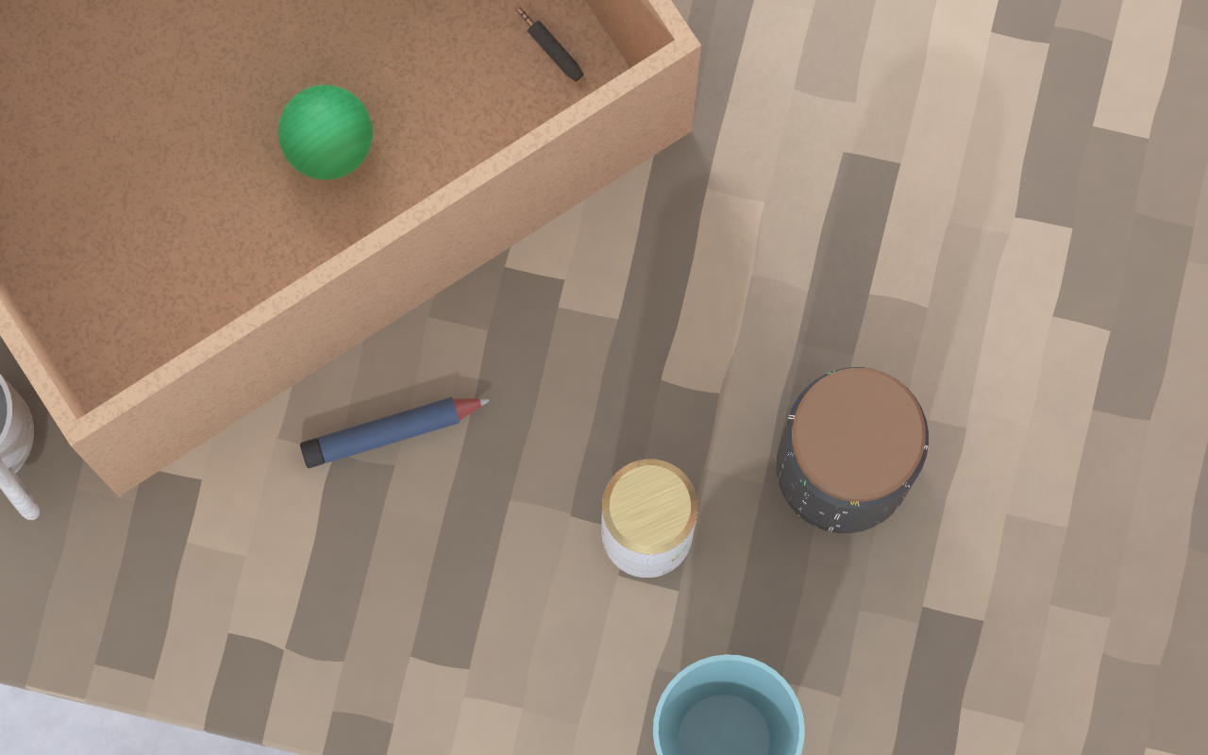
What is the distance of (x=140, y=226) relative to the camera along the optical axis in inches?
95.18

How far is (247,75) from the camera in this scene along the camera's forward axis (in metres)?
2.431

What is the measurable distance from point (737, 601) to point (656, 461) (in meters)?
0.155

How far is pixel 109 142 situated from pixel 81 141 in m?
0.017

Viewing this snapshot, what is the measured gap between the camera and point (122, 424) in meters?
2.207

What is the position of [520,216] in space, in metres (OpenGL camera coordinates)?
(-0.048, 0.092, -2.351)

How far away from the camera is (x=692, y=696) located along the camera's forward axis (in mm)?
2350

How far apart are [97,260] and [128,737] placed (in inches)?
29.69

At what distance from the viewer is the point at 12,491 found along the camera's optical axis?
91.31 inches

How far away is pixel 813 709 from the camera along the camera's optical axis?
2.378m

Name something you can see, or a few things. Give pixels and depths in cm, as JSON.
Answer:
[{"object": "marker", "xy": [388, 430], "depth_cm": 238.7}, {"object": "can", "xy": [648, 517], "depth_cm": 226.0}]

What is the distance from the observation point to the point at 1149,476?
239.9cm

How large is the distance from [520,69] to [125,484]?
0.339 metres

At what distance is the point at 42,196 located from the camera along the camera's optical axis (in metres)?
2.420

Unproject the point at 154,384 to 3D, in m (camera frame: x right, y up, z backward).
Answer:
(-0.239, -0.004, -2.184)
